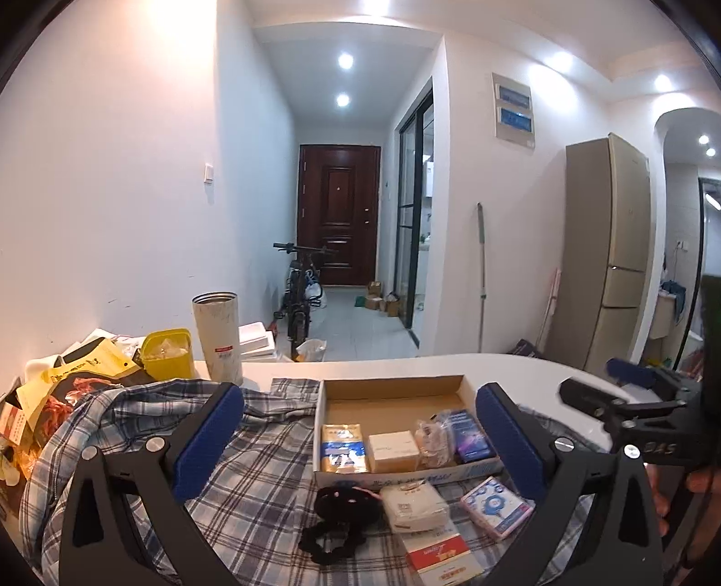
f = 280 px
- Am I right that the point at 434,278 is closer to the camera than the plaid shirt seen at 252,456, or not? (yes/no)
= No.
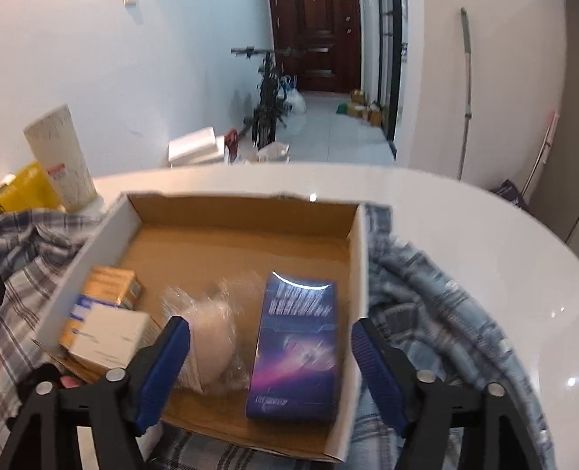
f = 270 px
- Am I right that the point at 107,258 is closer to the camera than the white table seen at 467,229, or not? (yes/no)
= Yes.
